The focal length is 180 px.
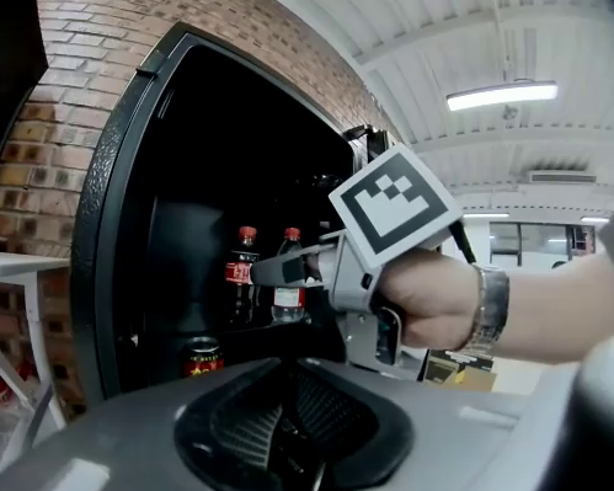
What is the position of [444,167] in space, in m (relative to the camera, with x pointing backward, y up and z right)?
(-2.979, 1.462, 2.512)

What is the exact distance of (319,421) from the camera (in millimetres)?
70

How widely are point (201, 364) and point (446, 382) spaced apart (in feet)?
5.254

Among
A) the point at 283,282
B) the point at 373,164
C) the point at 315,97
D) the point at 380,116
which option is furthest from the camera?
the point at 380,116

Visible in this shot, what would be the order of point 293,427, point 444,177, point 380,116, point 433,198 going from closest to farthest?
1. point 433,198
2. point 293,427
3. point 380,116
4. point 444,177

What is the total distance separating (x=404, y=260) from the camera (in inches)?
4.70

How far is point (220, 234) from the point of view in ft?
1.522

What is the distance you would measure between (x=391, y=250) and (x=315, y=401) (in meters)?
0.094

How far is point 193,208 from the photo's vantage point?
0.414 meters

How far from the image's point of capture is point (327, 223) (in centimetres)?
36.1

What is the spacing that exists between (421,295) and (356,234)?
0.058m

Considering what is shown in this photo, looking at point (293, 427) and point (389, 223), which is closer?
point (389, 223)

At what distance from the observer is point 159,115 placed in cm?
14.2

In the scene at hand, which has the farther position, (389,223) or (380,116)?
(380,116)

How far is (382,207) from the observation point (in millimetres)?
117

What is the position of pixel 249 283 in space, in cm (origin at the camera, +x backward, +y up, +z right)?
(-26.6, -5.7, -8.7)

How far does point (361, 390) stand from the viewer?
58 millimetres

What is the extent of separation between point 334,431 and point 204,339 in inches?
9.15

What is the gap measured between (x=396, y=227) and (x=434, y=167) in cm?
397.3

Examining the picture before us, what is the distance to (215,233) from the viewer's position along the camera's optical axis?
45.4 cm

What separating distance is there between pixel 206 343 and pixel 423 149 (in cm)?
346.7

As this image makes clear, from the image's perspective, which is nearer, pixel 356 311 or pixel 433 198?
pixel 433 198

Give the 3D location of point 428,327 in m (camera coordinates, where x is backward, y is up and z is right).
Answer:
(-0.111, -0.055, 0.086)
